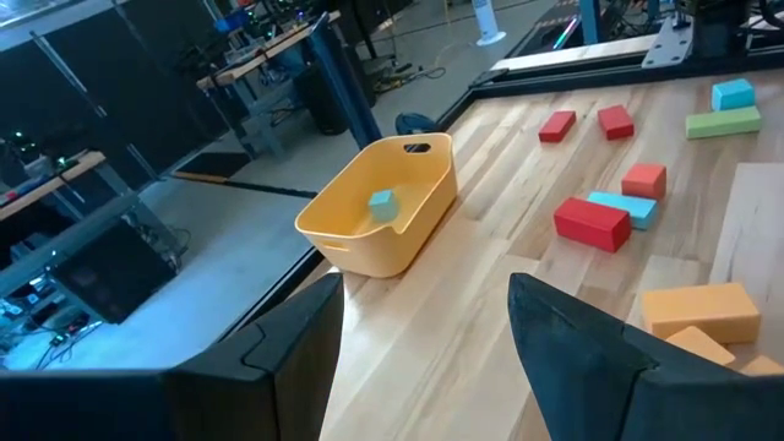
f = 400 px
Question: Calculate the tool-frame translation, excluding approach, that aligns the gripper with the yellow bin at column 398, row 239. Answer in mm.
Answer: Left 7 millimetres, down 107 millimetres

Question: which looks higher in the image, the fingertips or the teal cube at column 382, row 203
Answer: The teal cube at column 382, row 203

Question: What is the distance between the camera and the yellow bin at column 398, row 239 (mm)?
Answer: 429 millimetres

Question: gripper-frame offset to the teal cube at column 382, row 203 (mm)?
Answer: Left 28 millimetres, down 102 millimetres, forward 416 millimetres

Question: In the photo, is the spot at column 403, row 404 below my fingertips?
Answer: Yes

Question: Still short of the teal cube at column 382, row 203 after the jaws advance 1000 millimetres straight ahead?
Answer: No

